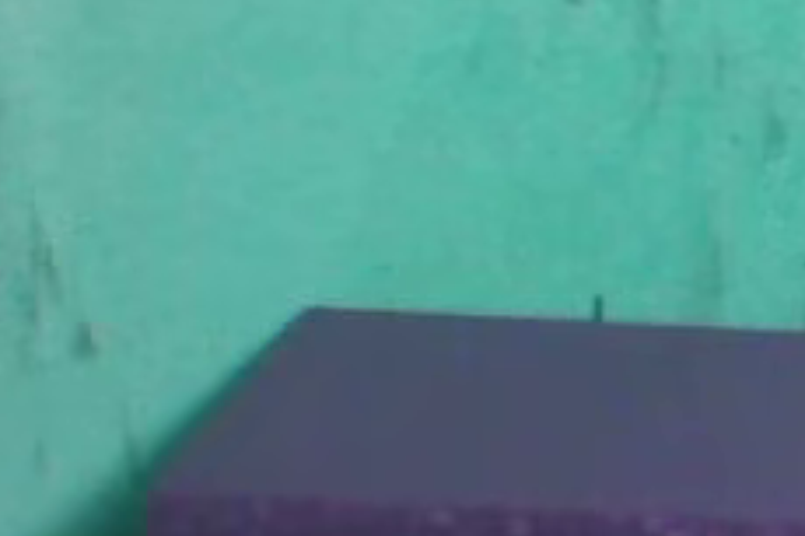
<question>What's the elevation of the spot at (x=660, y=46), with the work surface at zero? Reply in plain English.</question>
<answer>It's 0 mm up.</answer>
